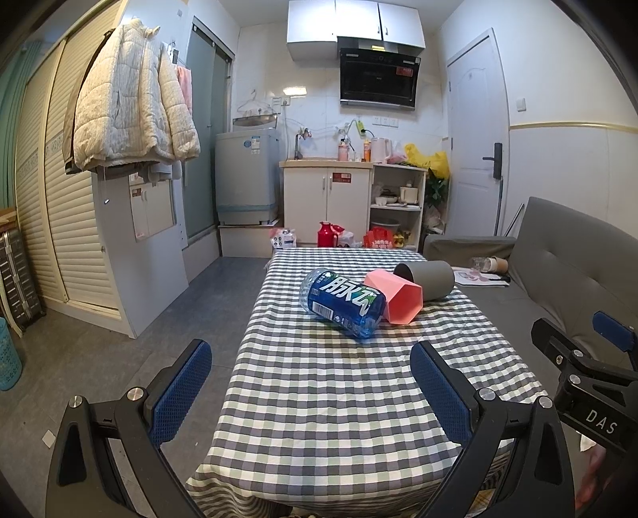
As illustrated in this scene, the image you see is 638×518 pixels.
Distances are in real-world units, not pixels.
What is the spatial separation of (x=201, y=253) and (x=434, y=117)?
2501 millimetres

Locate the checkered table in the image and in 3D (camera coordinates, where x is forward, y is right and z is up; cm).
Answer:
(339, 399), at (22.8, 3.0, -12.9)

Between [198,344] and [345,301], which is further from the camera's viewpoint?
[345,301]

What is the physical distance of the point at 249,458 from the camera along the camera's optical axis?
16.1 cm

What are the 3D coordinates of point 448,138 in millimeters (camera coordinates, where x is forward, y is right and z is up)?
(1820, 1327, 1294)

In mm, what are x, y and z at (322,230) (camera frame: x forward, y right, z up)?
(1711, 84, 304)

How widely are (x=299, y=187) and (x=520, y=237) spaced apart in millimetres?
1615

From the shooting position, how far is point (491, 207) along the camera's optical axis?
131.6 centimetres

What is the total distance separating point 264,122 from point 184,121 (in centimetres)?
133.0

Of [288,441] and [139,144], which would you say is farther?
[139,144]

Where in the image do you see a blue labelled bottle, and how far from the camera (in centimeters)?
(345, 303), 30.3 centimeters

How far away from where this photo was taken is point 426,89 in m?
1.740

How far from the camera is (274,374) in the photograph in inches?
10.25

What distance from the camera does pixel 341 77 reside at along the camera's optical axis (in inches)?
66.74

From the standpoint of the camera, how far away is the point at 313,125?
2.029m

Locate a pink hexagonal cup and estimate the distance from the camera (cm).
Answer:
[399,297], 32.9 cm

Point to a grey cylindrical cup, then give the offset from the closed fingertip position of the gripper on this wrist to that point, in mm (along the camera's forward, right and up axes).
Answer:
(429, 277), offset (242, 196, 28)

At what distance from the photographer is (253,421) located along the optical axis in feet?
0.656

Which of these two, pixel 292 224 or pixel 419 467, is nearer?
pixel 419 467

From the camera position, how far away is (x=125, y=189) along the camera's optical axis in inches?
34.34

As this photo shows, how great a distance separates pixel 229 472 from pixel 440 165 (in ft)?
7.669
